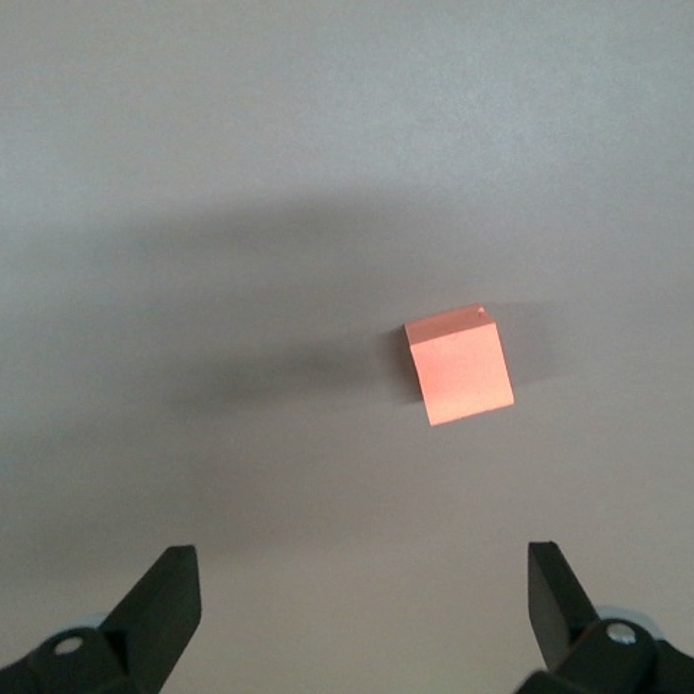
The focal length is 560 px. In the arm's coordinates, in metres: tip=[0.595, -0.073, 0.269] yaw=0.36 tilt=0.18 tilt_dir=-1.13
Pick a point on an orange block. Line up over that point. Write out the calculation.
Orange block: at (459, 370)
Where the gripper would land: (377, 324)
Offset right in the image ≈ 0.054 m
Offset up in the image ≈ -0.017 m
Image right, in the arm's axes = (cos(yaw), sin(yaw)) = (cos(0.36), sin(0.36)) = (0.936, 0.352)
Image up, in the arm's axes = (-sin(yaw), cos(yaw)) = (-0.352, 0.936)
Move = offset right · image right + offset up · image up = 0.054 · (0.936, 0.352) + (-0.017) · (-0.352, 0.936) = (0.057, 0.003) m
New position = tip + move = (0.595, -0.073) + (0.057, 0.003) = (0.652, -0.070) m
Length of the move = √(0.057² + 0.003²) = 0.057 m
Lined up to begin with (within 0.02 m)? 0.057 ≥ 0.02, so no
